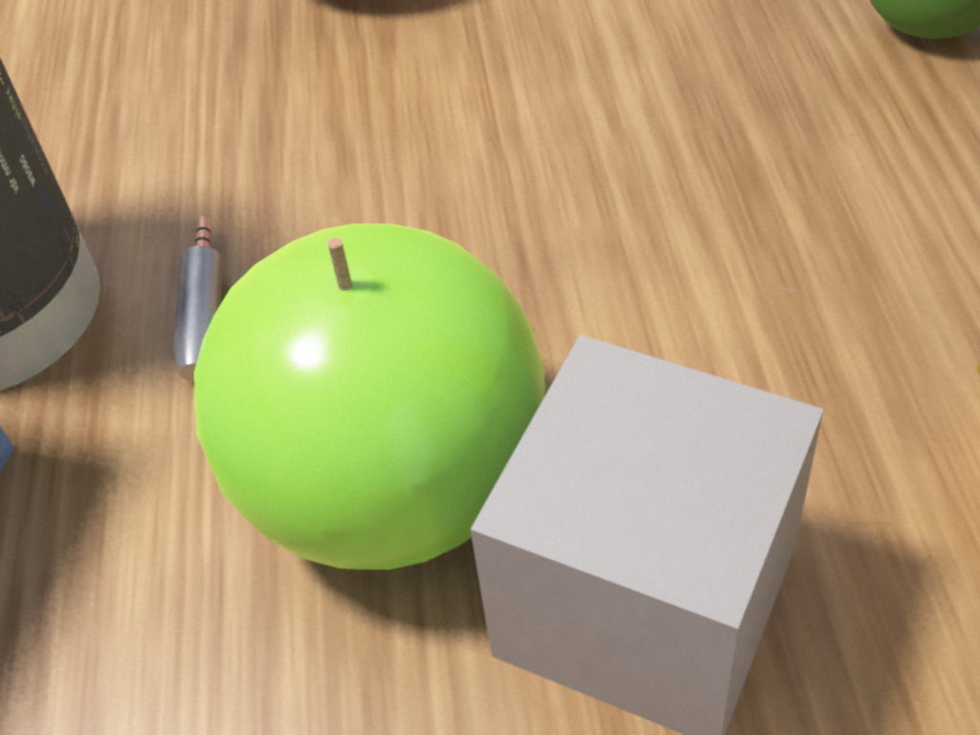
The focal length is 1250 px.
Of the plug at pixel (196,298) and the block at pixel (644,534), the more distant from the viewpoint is the plug.
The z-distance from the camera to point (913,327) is 27 centimeters.
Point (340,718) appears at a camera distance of 23 centimeters.
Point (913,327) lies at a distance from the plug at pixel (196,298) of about 16 centimeters.
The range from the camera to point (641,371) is 21 centimeters.
